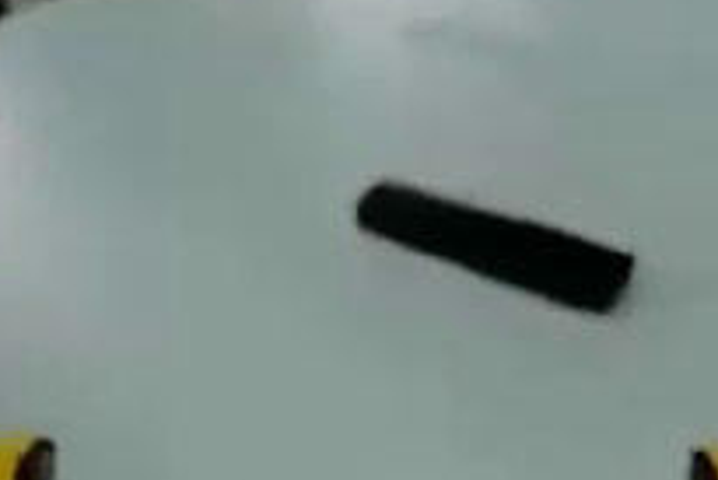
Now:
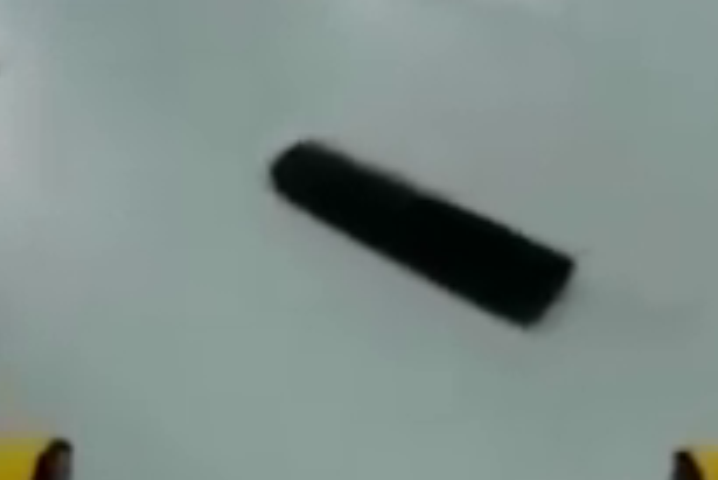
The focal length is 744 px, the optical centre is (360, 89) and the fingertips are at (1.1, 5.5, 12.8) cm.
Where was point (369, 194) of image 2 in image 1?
[445, 220]
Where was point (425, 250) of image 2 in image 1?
[504, 262]
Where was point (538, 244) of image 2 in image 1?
[599, 245]
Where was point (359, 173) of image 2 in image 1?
[434, 203]
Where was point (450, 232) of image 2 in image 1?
[522, 244]
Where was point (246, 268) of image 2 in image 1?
[337, 300]
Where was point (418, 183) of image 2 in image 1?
[485, 205]
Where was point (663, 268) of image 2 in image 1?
[709, 254]
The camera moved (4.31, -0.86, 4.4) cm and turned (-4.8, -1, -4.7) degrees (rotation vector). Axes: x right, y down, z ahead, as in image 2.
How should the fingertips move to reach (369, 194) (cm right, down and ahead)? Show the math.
In image 1: (445, 220)
Lens distortion: small
Without the rotation = (445, 220) rotated by (4.8, 1, 4.7) degrees = (449, 164)
Disparity in x = 449 - 369 = 80 px
Pixels from centre = 449 - 360 = 89 px
Depth = (focal length · move right - pixels from centre · move ahead) / disparity = (744 · 4.31 - 89 · 4.4) / 80 = (3206.64 - 391.6) / 80 = 2815.04 / 80 = 35.2 cm
Right of the camera = (x - centre x) · depth / focal length = (369 - 360) · 35.2 / 744 = 0.4 cm
Down from the camera = (y - centre y) · depth / focal length = (194 - 89) · 35.2 / 744 = 5.0 cm
Offset = (right, down, depth) - fingertips = (0.4, 5.0, 35.2) - (1.1, 5.5, 12.8) = (-0.7, -0.5, 22.4) cm
Would closing now pinch that exact spot? no
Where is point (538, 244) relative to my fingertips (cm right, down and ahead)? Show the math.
In image 1: (599, 245)
Lens distortion: too large to triangulate
Depth ≈ 30.9 cm
Right of the camera ≈ 7.7 cm
Down from the camera ≈ 6.7 cm
Offset = (right, down, depth) - fingertips = (7.7, 6.7, 30.9) - (1.1, 5.5, 12.8) = (6.6, 1.2, 18.1) cm
Would closing now pinch that exact spot? no
